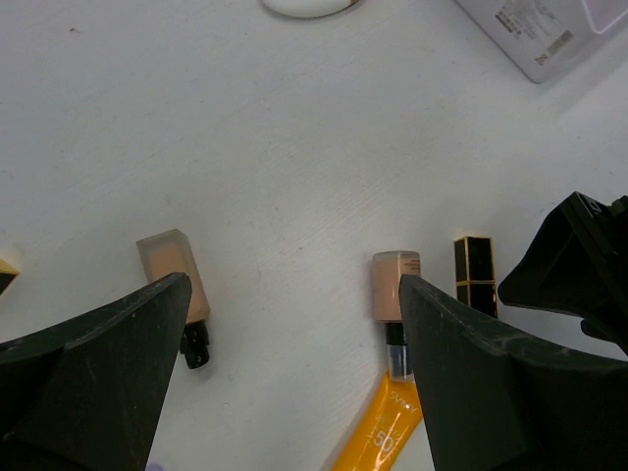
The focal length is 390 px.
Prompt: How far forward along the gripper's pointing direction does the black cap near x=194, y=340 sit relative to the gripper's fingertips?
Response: about 1.4 in

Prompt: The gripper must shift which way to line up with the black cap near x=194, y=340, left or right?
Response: left

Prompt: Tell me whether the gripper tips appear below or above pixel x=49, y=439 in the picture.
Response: above

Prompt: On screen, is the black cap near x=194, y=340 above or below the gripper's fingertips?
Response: below

